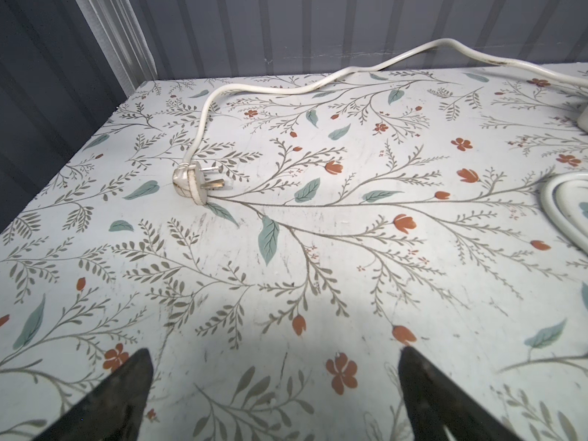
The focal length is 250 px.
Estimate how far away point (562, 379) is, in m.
0.118
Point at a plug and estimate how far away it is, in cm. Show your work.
Pixel: (192, 186)
Edge pixels: (175, 169), (213, 189)
Size in pixels = √((213 − 175)² + (189 − 169)²) = 43 px
Physical size ≈ 3.3 cm
Distance from the camera = focal length × physical size / size in pixels = 250 × 3.3 / 43 = 19.2 cm
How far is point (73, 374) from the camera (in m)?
0.142
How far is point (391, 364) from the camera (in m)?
0.129
